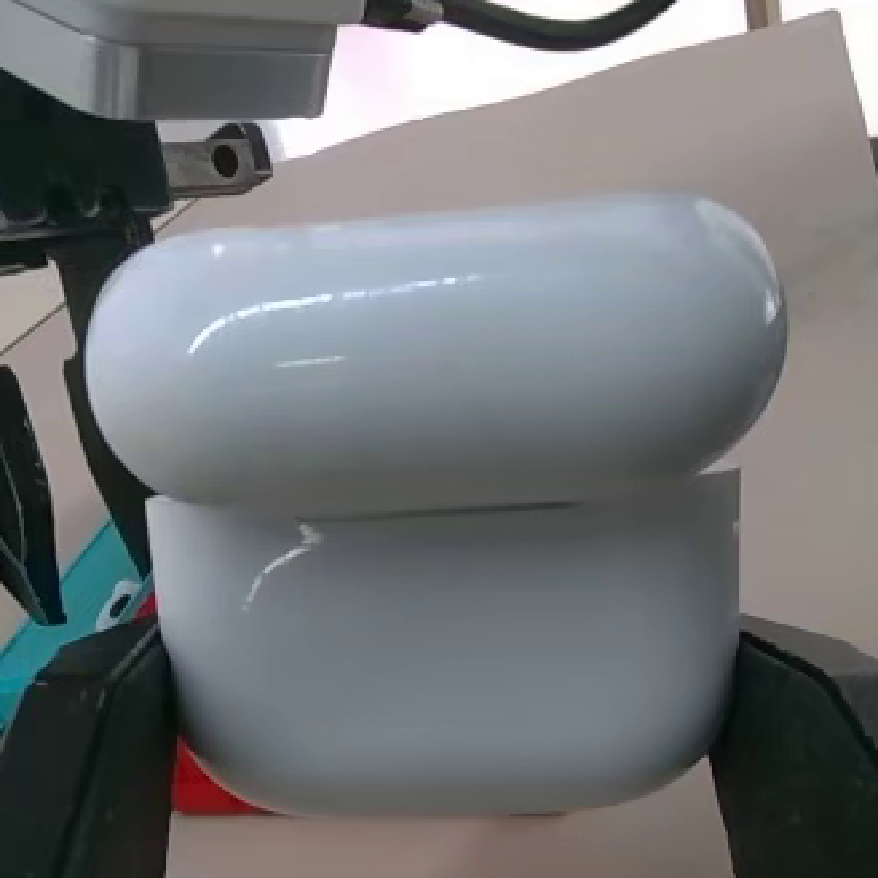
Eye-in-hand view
[request] Looking at the picture, what's the actual width of the glossy white case?
(a) 0.023 m
(b) 0.011 m
(c) 0.047 m
[reply] c
[request] Estimate the distance from the camera to the glossy white case.
(a) 0.052 m
(b) 0.114 m
(c) 0.035 m
(d) 0.077 m
[reply] d
